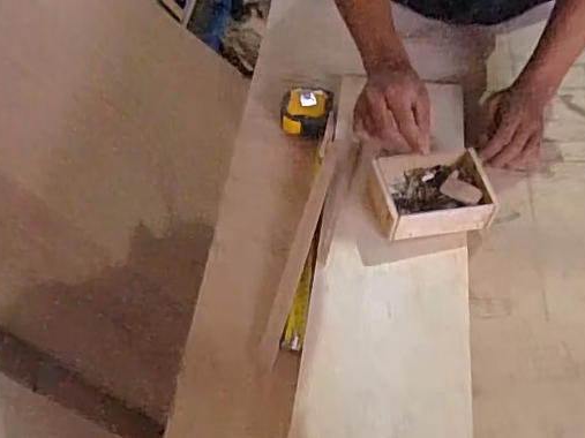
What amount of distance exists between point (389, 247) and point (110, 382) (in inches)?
27.51

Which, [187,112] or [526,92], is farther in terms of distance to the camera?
[187,112]

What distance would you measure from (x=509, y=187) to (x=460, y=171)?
0.306 feet

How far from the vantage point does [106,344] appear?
1.273 m

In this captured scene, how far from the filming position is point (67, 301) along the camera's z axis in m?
1.245

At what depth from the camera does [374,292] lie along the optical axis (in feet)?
2.633

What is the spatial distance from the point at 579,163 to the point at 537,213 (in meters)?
0.126

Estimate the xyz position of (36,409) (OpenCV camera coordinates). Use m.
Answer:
(-0.427, 0.318, 1.079)

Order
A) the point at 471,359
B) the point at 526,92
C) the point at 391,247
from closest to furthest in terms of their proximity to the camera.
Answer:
the point at 471,359
the point at 391,247
the point at 526,92

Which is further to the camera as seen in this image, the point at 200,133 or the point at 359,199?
the point at 200,133

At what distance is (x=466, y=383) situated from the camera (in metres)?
0.731

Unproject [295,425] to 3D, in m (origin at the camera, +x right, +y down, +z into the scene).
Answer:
(0.004, 0.223, 0.705)

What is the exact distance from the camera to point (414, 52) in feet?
3.733

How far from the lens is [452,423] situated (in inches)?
27.63

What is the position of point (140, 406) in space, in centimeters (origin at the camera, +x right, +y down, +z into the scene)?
(-29.9, 36.8, 127.8)

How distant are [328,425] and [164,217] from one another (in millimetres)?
995

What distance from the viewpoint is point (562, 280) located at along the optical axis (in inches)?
32.44

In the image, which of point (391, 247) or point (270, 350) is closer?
point (270, 350)

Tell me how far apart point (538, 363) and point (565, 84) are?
51.5 centimetres

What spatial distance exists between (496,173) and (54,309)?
2.733 feet

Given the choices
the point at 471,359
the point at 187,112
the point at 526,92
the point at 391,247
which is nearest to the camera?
the point at 471,359

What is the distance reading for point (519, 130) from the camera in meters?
0.935

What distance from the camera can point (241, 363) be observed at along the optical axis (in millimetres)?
758
